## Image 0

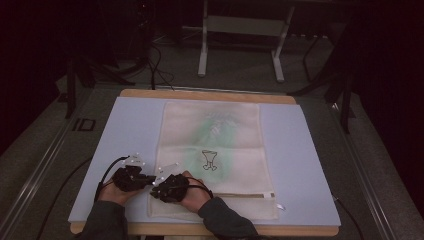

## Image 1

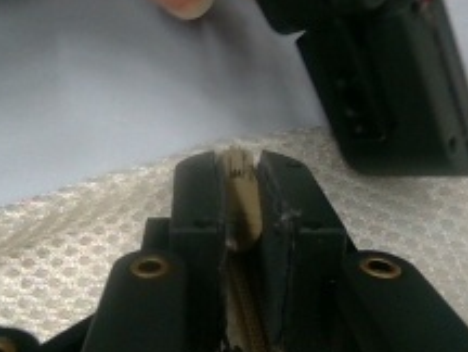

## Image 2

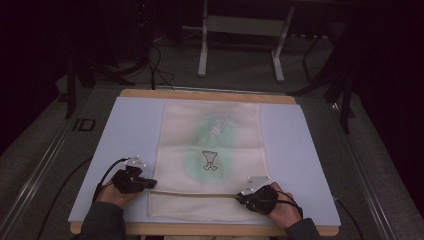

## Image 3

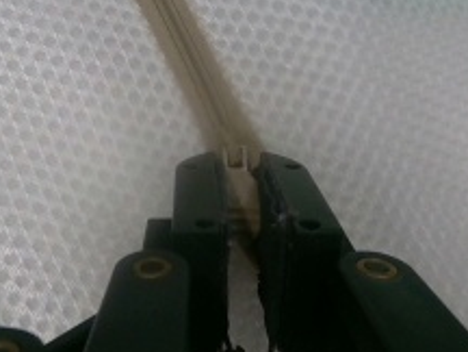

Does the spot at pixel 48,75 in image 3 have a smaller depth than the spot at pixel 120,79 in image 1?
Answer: yes
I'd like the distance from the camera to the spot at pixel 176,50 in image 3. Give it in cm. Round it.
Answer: around 12 centimetres
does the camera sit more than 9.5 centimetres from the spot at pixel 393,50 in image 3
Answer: yes
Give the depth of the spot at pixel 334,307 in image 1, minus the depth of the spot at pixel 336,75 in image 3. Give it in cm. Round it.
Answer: -6 centimetres
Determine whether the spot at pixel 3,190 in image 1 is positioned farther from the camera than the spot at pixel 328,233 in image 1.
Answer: yes
